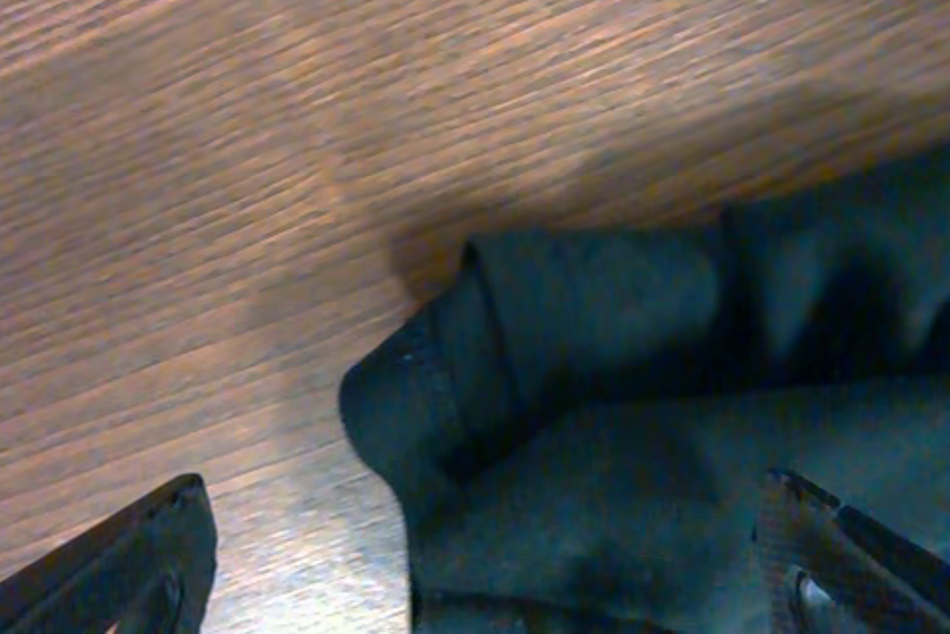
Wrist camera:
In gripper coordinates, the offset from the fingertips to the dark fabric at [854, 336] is 8 cm to the right, 0 cm up and 5 cm forward.
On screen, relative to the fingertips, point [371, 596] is lower.
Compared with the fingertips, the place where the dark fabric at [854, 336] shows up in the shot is higher.
